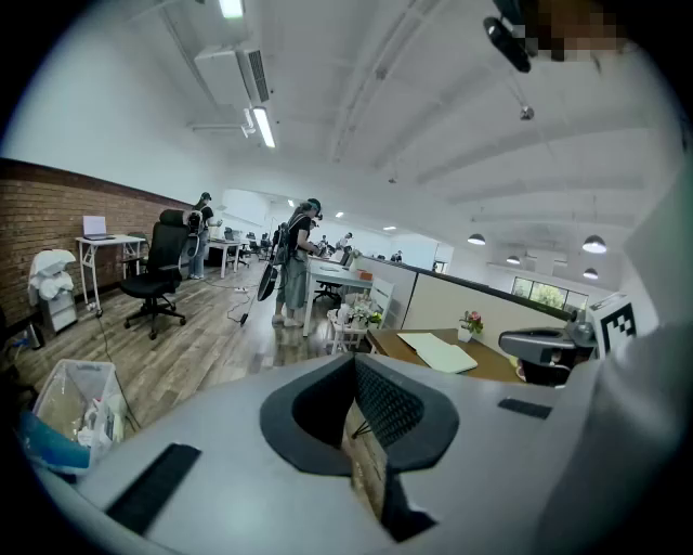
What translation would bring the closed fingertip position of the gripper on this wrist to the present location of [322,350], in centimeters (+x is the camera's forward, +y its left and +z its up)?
(146.9, 30.2, -72.9)

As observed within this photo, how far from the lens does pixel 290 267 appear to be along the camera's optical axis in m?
1.63

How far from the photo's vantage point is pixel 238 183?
10.538 feet

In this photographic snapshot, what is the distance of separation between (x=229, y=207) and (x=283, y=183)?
5.247ft

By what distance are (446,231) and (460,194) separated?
4.160ft

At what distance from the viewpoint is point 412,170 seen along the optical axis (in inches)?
144.94

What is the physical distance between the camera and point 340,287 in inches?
127.92

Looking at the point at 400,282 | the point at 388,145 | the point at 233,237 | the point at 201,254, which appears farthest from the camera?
the point at 233,237

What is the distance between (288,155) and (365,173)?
2033 mm

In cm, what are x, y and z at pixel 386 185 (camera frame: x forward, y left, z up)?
(420.0, -98.4, 248.2)

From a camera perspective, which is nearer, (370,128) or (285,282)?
(285,282)

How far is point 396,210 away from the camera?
4442mm

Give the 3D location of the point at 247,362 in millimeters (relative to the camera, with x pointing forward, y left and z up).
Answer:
(1137, 861, -735)

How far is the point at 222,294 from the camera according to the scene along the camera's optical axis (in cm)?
218.4

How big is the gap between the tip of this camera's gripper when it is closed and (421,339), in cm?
65.3

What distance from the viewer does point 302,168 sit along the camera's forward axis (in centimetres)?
355.7

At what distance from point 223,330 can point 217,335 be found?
0.12 m

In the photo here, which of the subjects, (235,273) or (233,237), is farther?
(233,237)

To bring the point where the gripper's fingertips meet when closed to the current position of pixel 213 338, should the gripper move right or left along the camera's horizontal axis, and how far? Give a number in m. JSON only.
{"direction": "left", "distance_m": 1.329}

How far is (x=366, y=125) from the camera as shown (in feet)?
7.96

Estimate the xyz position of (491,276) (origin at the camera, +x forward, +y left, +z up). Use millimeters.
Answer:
(4692, -4891, -83)

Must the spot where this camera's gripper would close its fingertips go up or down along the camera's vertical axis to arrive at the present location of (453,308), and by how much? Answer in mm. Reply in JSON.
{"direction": "down", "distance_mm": 160}

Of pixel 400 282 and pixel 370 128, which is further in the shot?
pixel 370 128

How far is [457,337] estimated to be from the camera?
72.7cm

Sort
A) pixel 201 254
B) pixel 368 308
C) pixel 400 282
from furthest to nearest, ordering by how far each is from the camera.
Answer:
pixel 201 254 → pixel 400 282 → pixel 368 308

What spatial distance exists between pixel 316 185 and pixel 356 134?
1.55 meters

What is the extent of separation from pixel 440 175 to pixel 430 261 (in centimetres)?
274.4
